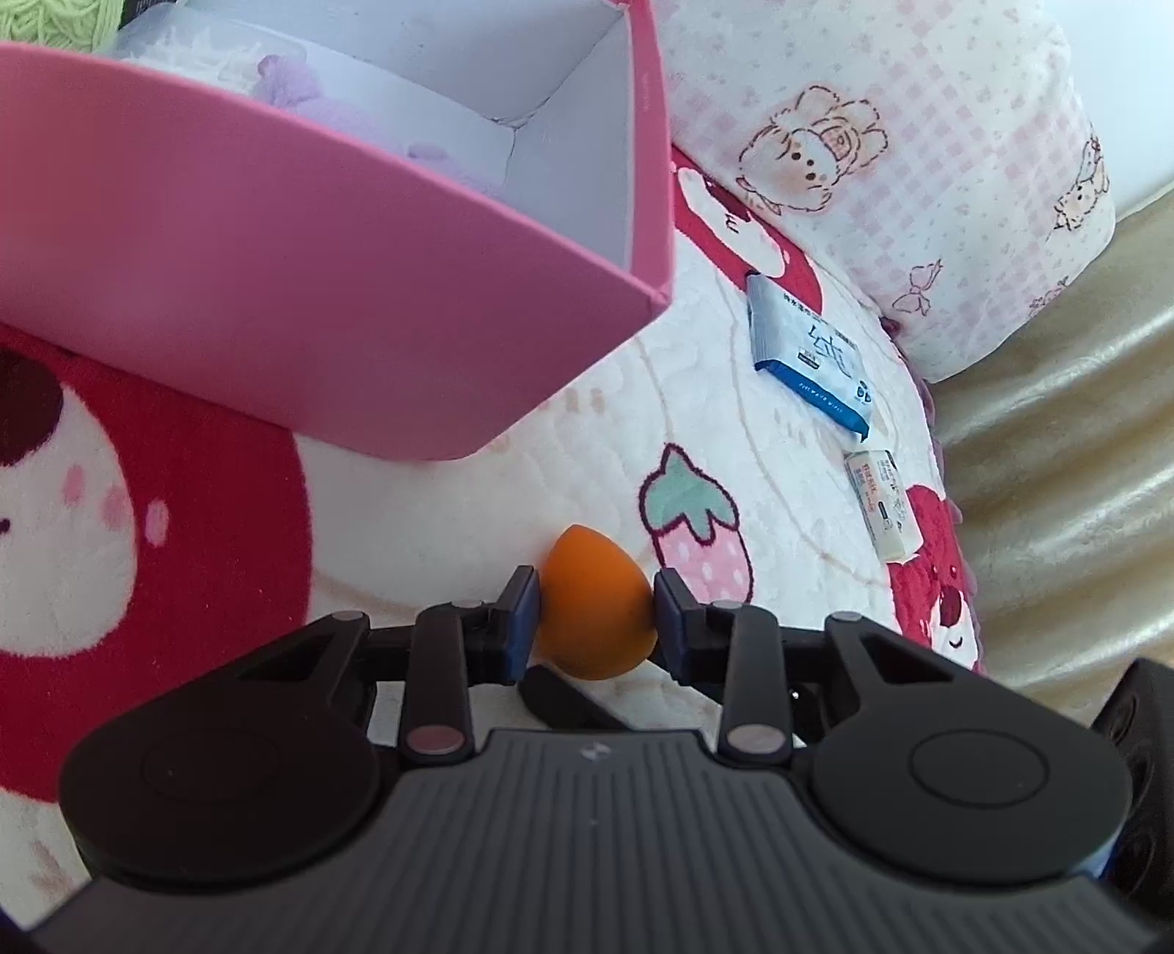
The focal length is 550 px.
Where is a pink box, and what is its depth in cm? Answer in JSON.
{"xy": [202, 240], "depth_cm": 7.7}
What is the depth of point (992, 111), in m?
0.30
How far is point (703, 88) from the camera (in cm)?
31.7
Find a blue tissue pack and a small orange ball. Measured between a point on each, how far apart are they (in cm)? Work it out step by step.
Blue tissue pack: at (797, 346), depth ~ 32.0 cm
Small orange ball: at (596, 630), depth ~ 14.7 cm
Difference in the image plane ~ 17.1 cm
Depth difference = 32.0 - 14.7 = 17.3 cm
Distance = sqrt(difference in the image plane**2 + depth difference**2) = sqrt(17.1**2 + 17.3**2) = 24.3 cm
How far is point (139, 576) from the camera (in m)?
0.10
